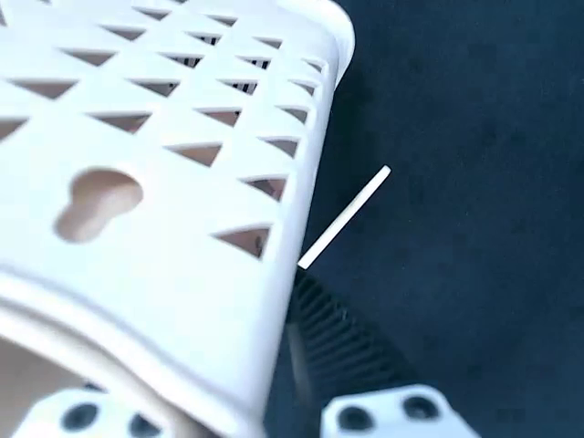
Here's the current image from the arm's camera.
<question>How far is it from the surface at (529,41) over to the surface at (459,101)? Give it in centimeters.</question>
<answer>4.2</answer>
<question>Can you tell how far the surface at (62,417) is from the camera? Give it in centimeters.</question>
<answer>7.3</answer>
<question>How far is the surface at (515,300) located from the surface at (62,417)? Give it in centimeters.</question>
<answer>23.5</answer>
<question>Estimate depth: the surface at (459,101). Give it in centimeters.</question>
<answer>20.5</answer>
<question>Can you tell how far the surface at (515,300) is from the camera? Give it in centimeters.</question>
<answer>23.6</answer>
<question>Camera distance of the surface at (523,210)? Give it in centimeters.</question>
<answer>22.1</answer>
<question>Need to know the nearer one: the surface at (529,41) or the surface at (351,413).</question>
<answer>surface at (351,413)</answer>
